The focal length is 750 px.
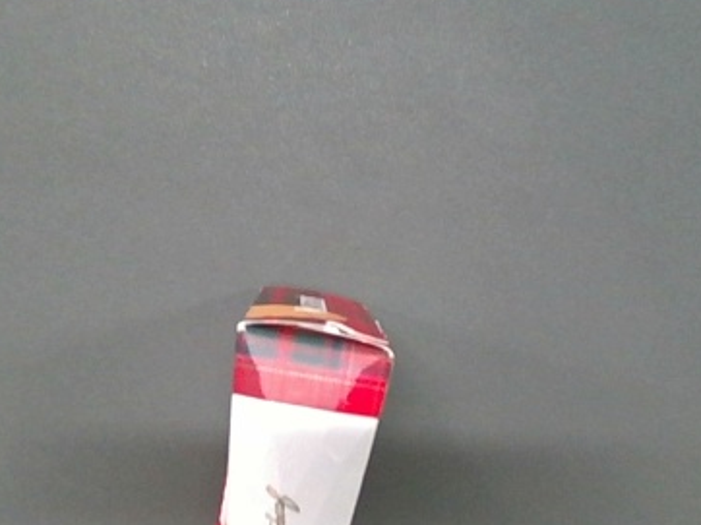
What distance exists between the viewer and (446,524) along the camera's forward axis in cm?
29.6

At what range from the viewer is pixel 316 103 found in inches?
11.37

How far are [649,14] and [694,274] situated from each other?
0.327 feet

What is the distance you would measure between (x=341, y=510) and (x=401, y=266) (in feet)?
0.40

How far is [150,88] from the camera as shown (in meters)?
0.29

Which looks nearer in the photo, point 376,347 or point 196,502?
point 376,347

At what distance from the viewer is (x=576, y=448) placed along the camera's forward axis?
0.30 m

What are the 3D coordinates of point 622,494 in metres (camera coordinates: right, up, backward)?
(0.112, -0.095, -0.297)

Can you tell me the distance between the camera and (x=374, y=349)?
7.65 inches

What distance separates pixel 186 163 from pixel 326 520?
6.02 inches

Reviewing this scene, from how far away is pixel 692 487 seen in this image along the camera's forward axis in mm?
298

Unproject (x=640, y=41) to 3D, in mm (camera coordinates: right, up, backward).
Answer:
(109, 82, -292)

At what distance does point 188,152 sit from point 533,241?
5.33 inches

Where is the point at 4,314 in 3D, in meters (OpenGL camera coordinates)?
(-0.132, -0.020, -0.287)

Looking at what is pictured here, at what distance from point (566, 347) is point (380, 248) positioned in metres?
0.08

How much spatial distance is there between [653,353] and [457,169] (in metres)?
0.11

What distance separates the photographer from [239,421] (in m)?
0.19

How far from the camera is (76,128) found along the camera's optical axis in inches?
11.25

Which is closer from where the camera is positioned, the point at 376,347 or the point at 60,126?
the point at 376,347

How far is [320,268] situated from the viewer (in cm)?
29.1
